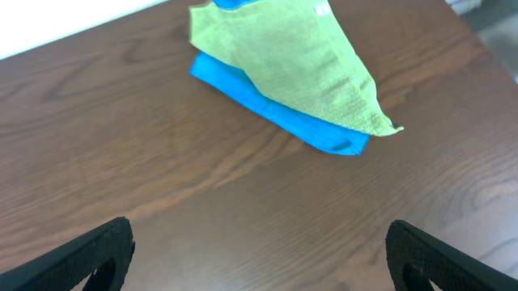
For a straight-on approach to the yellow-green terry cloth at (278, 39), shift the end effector 31 millimeters right and 51 millimeters up.
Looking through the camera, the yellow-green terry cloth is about 416 millimeters away.
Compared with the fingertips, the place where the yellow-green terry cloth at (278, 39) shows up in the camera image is higher.
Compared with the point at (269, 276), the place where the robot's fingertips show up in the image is higher.
